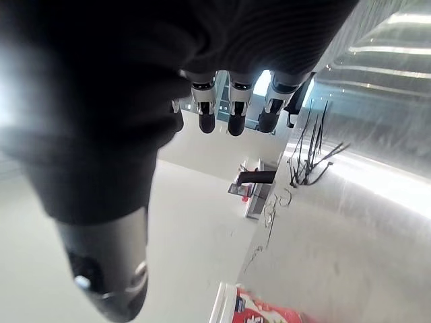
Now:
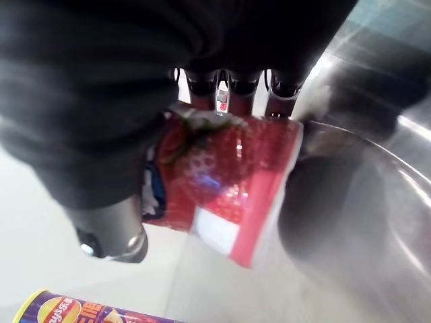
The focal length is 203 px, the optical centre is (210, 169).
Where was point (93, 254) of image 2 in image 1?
on the gripper
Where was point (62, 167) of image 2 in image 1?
on the gripper
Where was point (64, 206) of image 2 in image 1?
on the gripper
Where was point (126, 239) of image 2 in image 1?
on the gripper
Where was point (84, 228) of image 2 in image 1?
on the gripper
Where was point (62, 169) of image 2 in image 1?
on the gripper
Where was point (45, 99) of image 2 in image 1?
on the gripper
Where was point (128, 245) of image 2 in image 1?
on the gripper
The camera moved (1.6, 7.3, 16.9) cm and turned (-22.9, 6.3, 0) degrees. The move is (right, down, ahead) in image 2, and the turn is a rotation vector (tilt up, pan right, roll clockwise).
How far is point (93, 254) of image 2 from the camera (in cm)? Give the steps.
Same point in image 1: it moves with the camera, so can't triangulate
Depth ≈ 8.4 cm
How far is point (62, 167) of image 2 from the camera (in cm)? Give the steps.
Same point in image 1: it moves with the camera, so can't triangulate
Depth ≈ 5.8 cm
